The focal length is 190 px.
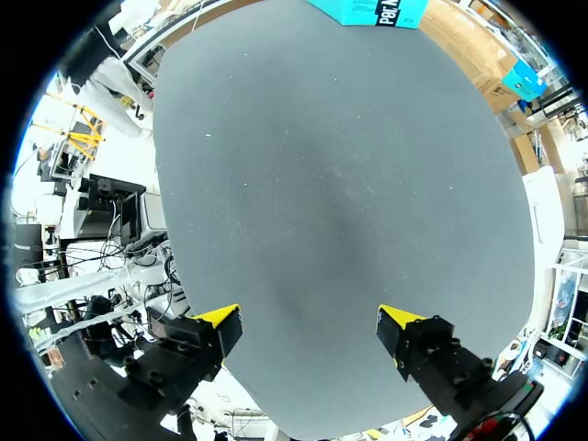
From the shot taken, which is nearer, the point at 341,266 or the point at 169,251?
the point at 341,266

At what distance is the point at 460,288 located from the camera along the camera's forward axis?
22.0cm

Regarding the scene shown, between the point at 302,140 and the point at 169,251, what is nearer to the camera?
the point at 302,140

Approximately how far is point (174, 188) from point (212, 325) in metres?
0.267

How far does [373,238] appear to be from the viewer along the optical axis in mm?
230

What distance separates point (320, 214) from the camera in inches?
9.21

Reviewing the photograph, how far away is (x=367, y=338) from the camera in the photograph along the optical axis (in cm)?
23.2

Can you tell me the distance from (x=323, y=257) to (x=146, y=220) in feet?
3.223

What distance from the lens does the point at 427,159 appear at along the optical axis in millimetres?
222

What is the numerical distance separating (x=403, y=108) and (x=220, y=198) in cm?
30.5

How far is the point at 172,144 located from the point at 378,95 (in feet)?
1.145

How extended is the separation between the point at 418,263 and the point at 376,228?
0.078m

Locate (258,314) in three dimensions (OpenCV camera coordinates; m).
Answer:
(-0.064, 0.109, 0.241)

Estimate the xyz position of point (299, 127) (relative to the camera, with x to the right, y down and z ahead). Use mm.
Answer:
(-8, -145, 234)

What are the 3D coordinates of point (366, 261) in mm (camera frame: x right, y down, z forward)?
(75, 34, 231)

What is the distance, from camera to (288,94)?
0.234 m

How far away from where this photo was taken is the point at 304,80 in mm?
232

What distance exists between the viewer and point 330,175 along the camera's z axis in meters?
0.232

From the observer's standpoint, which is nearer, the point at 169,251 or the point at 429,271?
the point at 429,271

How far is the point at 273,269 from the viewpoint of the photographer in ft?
0.783

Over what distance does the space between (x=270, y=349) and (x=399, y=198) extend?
0.274 meters
